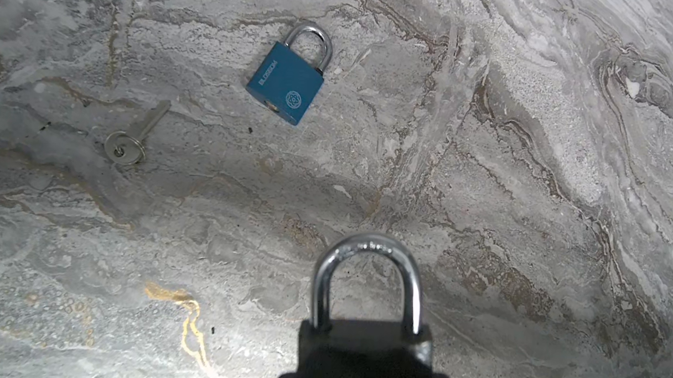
(1) Does moving the silver key seen at (126, 152) rightward, as the camera sees it, eat into the gap between it and the small blue padlock seen at (284, 85)?
Solution: yes
(2) Would the silver key seen at (126, 152) have to move rightward in the picture to reach its centre?
Solution: yes
